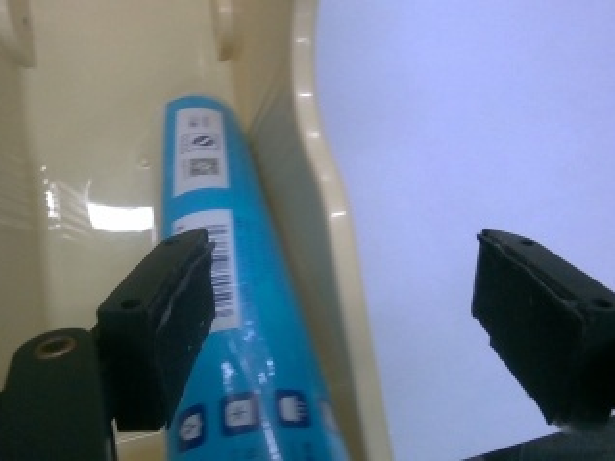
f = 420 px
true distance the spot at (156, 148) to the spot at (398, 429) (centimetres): 28
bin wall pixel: (327, 193)
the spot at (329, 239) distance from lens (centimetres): 16
